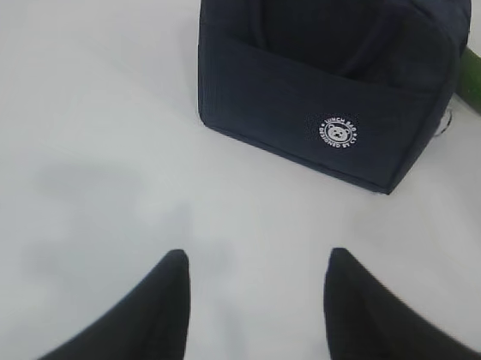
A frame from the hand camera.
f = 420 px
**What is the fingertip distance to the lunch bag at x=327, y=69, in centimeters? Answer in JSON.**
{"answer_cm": 25.8}

